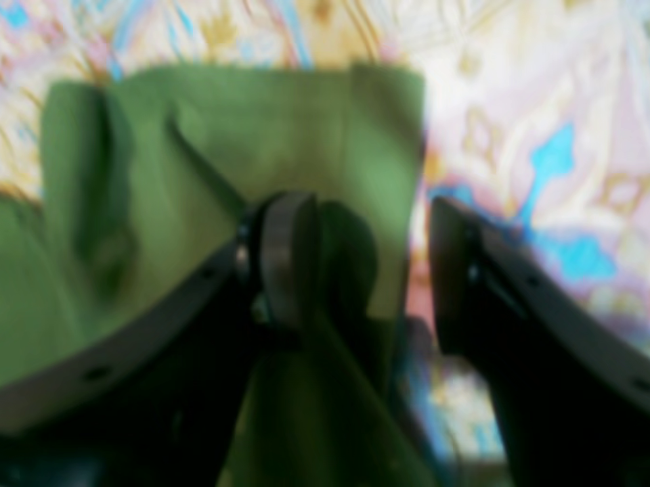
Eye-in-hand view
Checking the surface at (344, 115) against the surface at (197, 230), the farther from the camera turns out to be the surface at (197, 230).
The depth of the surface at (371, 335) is 11.7 centimeters.
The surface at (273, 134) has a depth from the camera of 12.6 centimeters.
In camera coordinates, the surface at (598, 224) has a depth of 10.2 centimeters.
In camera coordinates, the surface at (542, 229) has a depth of 10.7 centimeters.
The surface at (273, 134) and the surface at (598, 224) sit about 10.5 centimeters from each other.
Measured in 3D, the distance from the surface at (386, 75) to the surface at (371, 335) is 8.4 centimeters.
